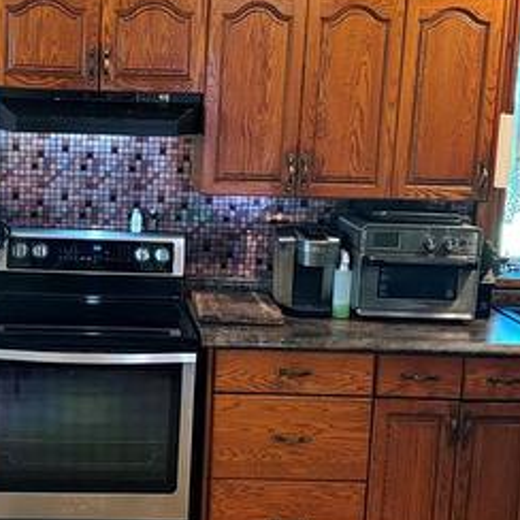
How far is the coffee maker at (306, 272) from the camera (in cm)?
309.0
